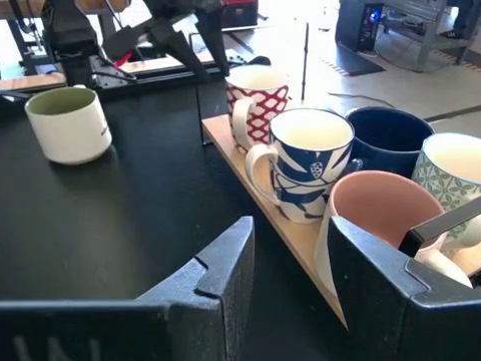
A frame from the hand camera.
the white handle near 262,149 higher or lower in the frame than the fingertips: Higher
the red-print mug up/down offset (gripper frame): Up: 1 in
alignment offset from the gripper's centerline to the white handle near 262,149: Left: 1 in, down: 1 in
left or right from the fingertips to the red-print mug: Left
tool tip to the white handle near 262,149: 8 in
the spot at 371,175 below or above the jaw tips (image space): Above
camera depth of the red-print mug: 16 in
